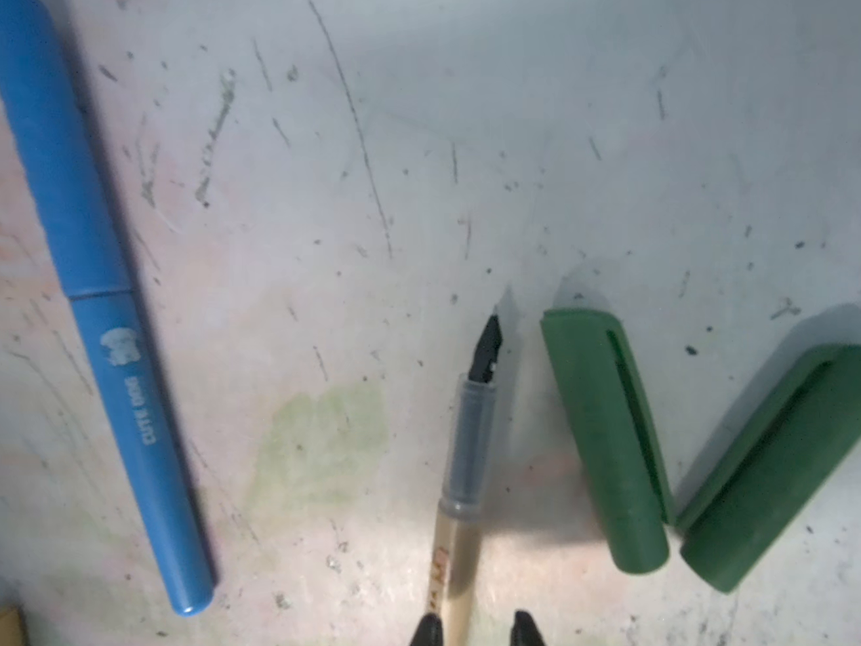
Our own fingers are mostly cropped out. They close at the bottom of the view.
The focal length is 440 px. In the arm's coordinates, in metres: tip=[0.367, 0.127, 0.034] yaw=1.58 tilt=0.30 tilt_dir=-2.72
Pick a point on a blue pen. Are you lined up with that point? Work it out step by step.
Blue pen: pixel (16, 25)
Spot straight below the gripper: (477, 577)
Offset right in the picture: about -0.096 m
Offset up in the picture: about 0.117 m
Picture right, in the arm's axes = (cos(yaw), sin(yaw)) = (cos(1.58), sin(1.58)) = (-0.009, 1.000)
Picture up, in the arm's axes = (-sin(yaw), cos(yaw)) = (-1.000, -0.009)
Move = offset right * picture right + offset up * picture up = -0.096 * (-0.009, 1.000) + 0.117 * (-1.000, -0.009) = (-0.116, -0.097) m
New position = tip + move = (0.367, 0.127) + (-0.116, -0.097) = (0.251, 0.030) m
Distance to move = sqrt((-0.116)^2 + (-0.097)^2) = 0.151 m
Lined up (within 0.02 m)? 0.151 >= 0.02, so no
